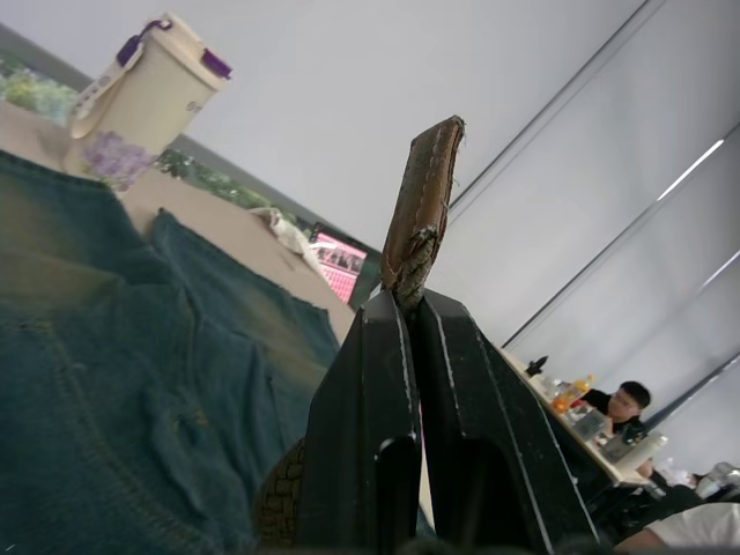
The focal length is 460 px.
- the spot at 357,338 distance from lens: 3 in.
- the spot at 223,205 distance from lens: 29 in.
- the spot at 434,200 distance from lens: 4 in.
- the spot at 340,257 distance from lens: 43 in.
- the spot at 330,405 distance from lens: 3 in.
- the spot at 138,194 distance from lens: 20 in.
- the spot at 215,330 distance from viewpoint: 15 in.
